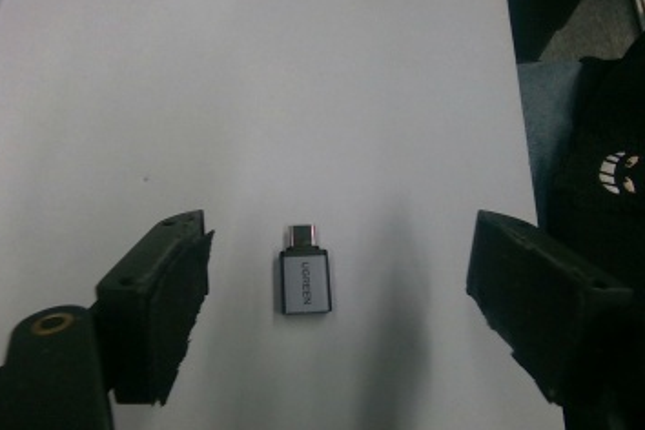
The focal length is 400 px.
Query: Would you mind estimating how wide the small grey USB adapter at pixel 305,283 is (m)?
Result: Approximately 0.014 m
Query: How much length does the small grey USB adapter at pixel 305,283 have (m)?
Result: Approximately 0.027 m
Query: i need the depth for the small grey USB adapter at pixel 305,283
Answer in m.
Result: Approximately 0.116 m
